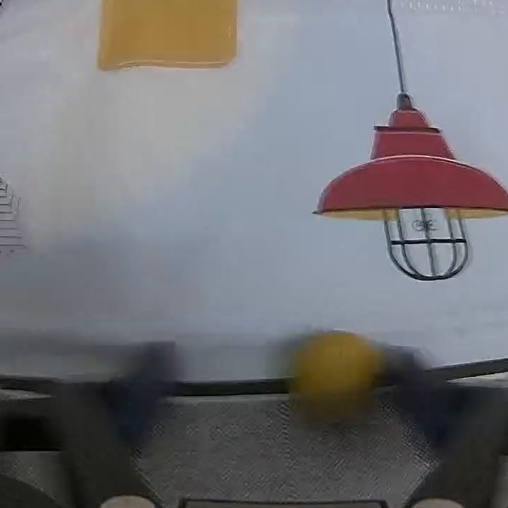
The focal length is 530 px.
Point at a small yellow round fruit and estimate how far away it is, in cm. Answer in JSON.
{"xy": [333, 367], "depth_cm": 15.1}
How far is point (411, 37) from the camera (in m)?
0.221
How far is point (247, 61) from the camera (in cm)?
21.1
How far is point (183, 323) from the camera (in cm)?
17.0
